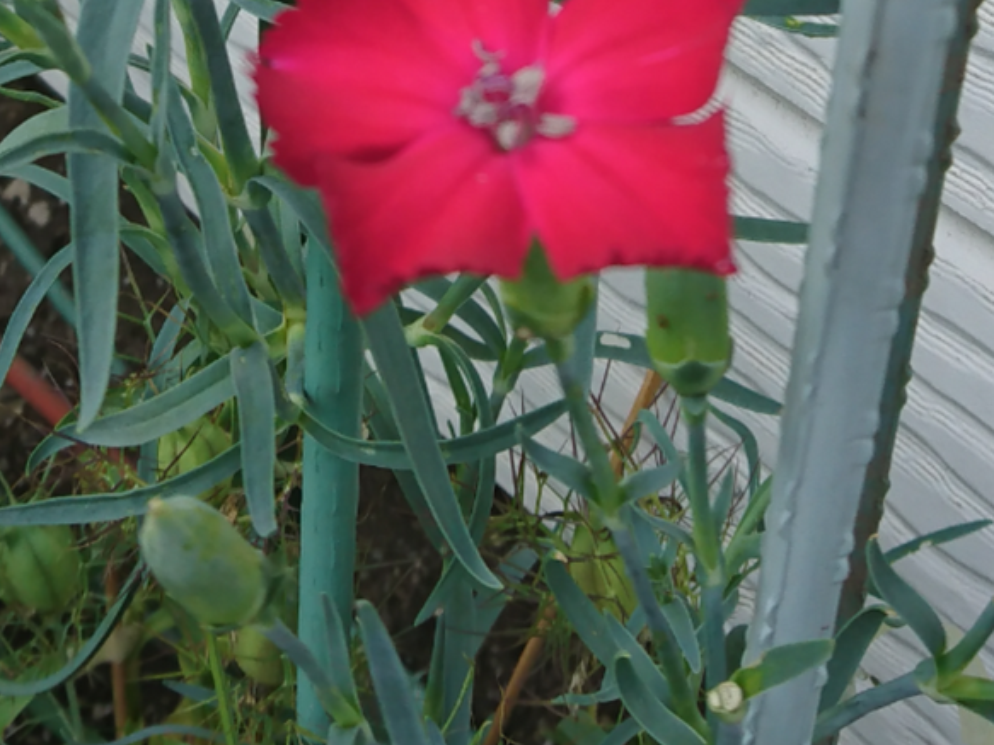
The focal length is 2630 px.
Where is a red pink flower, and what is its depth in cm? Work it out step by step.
Location: (505, 92)
Opposite edges: (261, 96), (715, 87)
Apparent size = sqrt((715 - 261)**2 + (96 - 87)**2) = 454 px
Actual size ~ 3.6 cm
Distance from the camera = focal length * actual size / apparent size = 2630 * 3.6 / 454 = 20.9 cm
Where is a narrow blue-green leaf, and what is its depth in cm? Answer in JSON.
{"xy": [98, 169], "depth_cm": 26.2}
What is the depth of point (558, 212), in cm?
20.2
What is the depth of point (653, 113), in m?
0.204
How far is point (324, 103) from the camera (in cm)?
20.9
